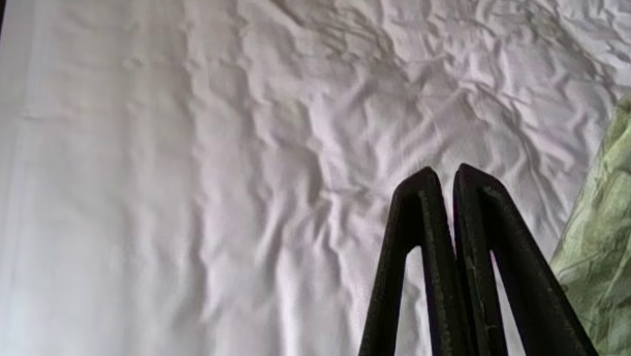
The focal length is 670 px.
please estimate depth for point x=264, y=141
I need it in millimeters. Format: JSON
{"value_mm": 743}
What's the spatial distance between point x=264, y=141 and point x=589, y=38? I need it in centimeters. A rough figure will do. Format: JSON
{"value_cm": 46}
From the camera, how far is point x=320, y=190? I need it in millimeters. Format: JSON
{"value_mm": 705}
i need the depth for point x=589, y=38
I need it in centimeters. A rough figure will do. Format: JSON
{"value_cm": 86}
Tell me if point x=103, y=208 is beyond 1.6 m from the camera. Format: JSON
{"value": false}
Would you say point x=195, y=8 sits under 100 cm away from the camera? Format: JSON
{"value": true}
